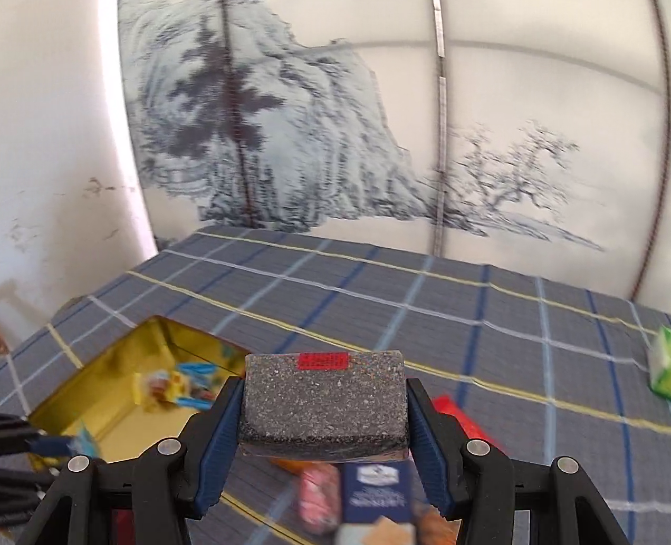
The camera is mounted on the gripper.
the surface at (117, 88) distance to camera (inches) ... 31
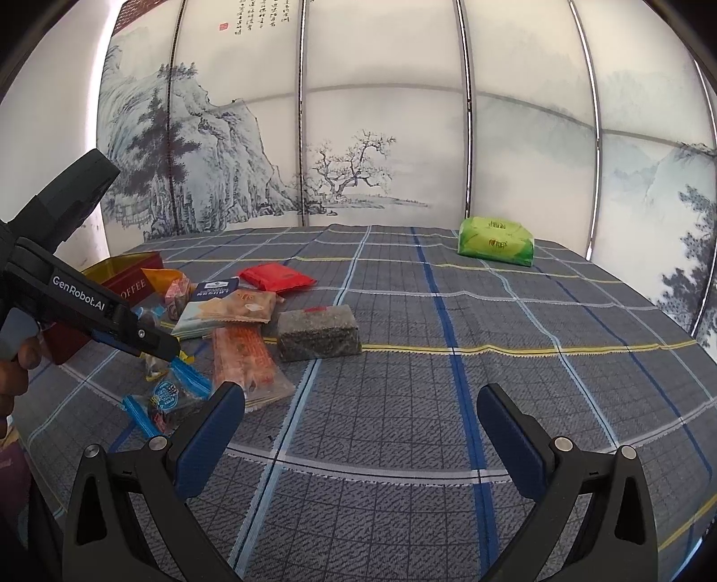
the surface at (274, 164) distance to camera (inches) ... 29
